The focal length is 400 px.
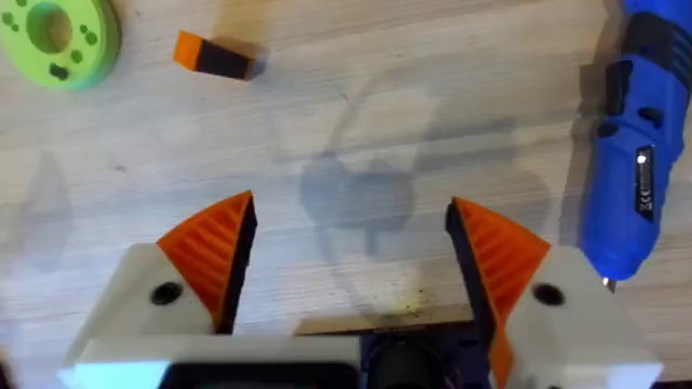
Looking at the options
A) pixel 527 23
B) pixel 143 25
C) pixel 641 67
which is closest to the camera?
pixel 641 67

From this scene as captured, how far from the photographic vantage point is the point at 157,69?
0.32 m

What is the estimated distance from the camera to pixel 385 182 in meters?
0.32

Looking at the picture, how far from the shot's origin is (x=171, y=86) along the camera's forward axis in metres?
0.32

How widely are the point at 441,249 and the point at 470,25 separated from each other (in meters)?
0.17

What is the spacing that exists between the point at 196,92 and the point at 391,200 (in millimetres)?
182

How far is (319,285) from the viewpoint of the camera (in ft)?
1.13

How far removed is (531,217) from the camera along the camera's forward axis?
315 millimetres

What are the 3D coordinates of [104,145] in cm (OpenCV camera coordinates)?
(-21.0, -3.7, 33.7)

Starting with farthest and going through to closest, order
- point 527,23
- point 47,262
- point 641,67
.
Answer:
point 47,262, point 527,23, point 641,67

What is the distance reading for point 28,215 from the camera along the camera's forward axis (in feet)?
1.17

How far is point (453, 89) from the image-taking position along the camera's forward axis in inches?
11.85

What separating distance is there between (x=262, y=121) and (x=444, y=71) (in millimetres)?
148

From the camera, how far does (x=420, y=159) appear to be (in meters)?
0.31

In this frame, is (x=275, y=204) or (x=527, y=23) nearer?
(x=527, y=23)

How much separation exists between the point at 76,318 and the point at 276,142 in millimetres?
262

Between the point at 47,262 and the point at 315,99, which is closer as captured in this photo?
the point at 315,99

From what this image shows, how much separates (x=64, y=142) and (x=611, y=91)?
430mm

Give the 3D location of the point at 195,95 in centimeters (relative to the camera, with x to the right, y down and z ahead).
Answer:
(-12.6, -7.6, 32.2)

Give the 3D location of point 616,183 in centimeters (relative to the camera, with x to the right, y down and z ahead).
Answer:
(17.9, -0.4, 26.6)

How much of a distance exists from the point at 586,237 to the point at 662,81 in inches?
4.45

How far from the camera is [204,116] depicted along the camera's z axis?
324 mm
